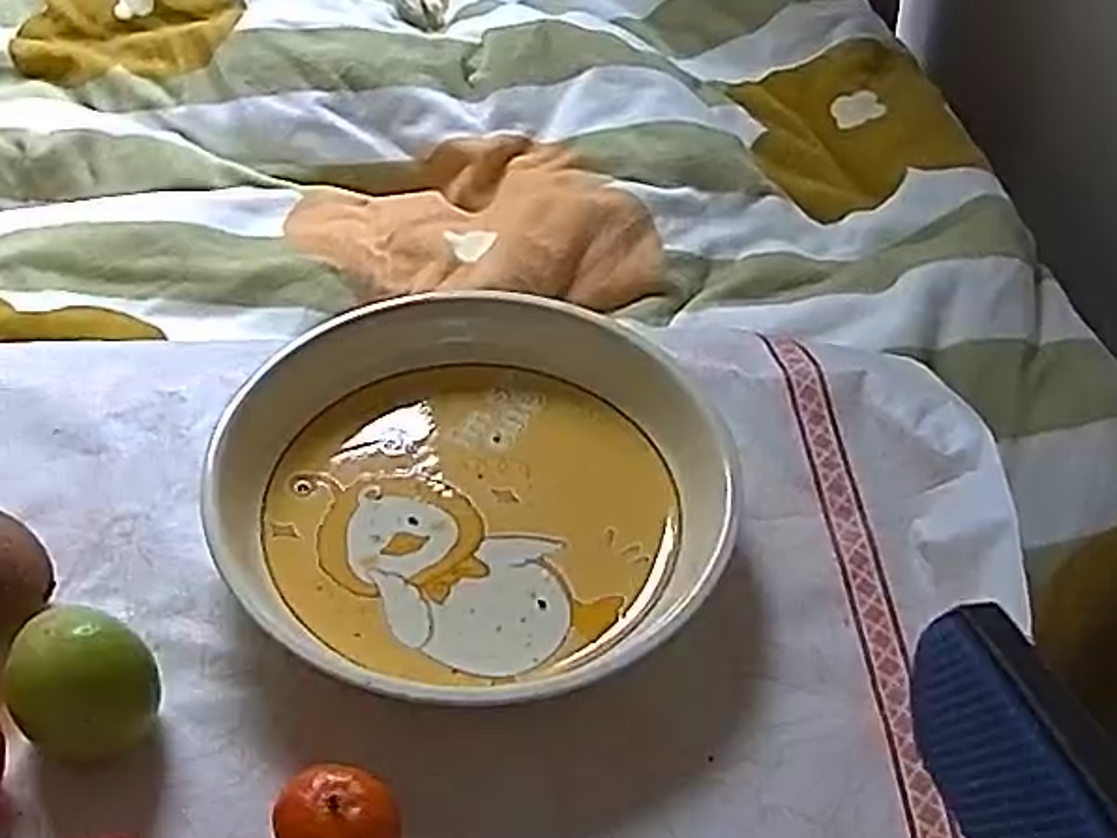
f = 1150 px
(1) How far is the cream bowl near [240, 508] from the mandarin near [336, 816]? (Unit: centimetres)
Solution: 13.6
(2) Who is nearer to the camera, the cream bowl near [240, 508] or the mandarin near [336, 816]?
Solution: mandarin
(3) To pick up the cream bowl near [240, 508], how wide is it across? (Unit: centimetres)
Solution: 19.4
